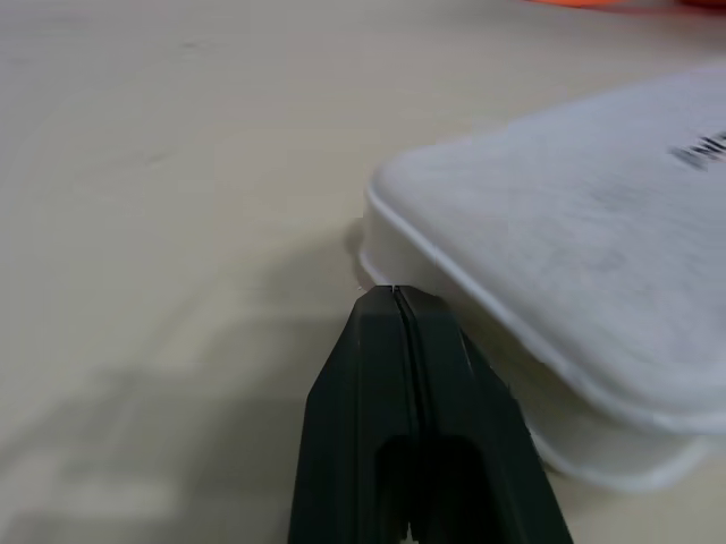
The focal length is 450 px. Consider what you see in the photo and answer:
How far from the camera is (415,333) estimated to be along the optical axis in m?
0.069

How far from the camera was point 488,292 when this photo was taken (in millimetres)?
79

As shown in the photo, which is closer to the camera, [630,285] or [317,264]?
[630,285]

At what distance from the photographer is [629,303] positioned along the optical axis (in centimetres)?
7.5

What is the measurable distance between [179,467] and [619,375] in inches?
3.40

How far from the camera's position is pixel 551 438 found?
8.2 centimetres

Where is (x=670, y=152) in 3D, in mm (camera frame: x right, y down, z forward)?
(84, -33, 121)

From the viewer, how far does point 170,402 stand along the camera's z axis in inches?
4.15

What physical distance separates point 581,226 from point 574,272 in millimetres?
18

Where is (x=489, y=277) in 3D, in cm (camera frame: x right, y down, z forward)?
(2.3, 0.1, 8.0)

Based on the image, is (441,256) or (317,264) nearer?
(441,256)

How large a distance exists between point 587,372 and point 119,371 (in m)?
0.105

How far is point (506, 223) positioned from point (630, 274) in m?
0.024

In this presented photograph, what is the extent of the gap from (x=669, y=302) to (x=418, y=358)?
1.85 inches

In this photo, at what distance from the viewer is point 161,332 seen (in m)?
0.119

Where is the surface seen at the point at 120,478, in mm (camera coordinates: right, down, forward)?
(-51, 44, 94)

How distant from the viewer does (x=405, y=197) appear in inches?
3.99

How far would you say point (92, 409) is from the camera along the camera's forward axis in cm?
10.4

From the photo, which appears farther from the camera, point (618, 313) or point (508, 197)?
point (508, 197)

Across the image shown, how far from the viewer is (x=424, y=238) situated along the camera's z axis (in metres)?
0.092

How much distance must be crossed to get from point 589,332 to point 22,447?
118 mm
